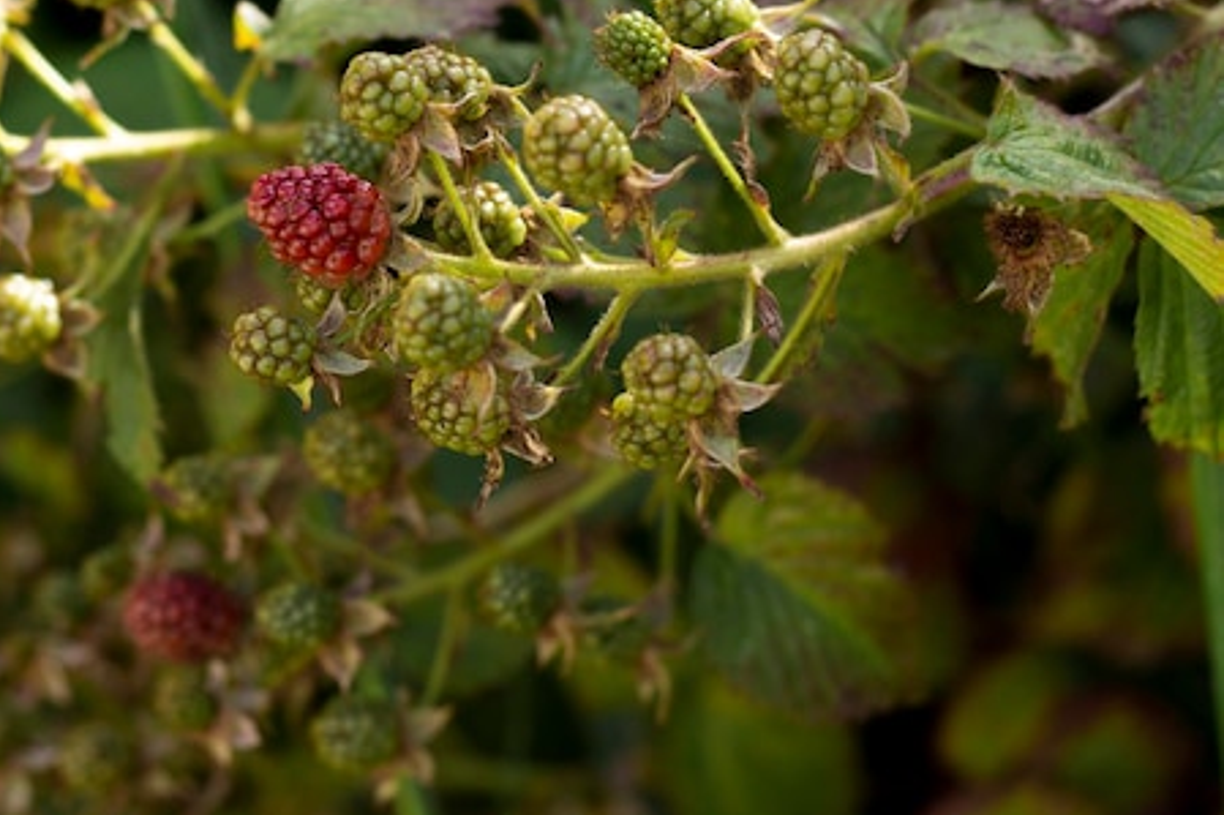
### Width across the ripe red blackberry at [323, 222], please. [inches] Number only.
0.5

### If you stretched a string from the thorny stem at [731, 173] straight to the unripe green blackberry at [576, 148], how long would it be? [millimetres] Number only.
20

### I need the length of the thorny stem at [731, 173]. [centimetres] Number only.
2.1

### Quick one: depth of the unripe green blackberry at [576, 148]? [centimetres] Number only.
34.1

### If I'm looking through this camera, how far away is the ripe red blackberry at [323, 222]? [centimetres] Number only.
34.8

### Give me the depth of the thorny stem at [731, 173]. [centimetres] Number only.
35.0

